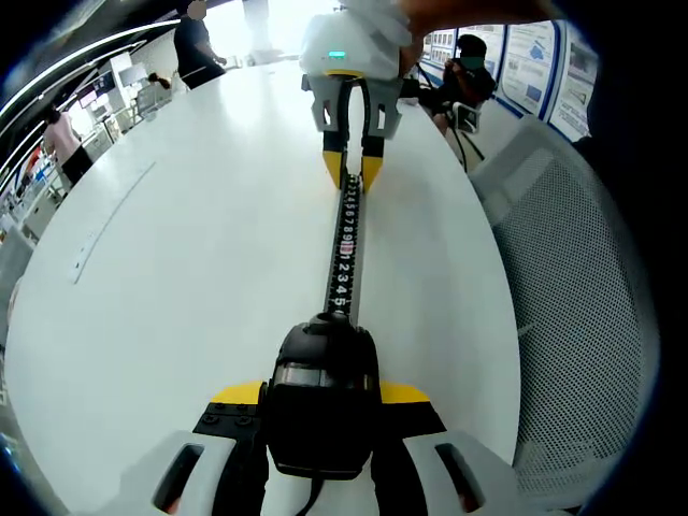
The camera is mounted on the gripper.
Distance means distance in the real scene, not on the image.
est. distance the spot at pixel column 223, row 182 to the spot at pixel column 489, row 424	15.8 in.
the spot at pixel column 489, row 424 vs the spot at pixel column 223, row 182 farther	The spot at pixel column 223, row 182.
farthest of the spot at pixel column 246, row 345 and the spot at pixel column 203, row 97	The spot at pixel column 203, row 97.
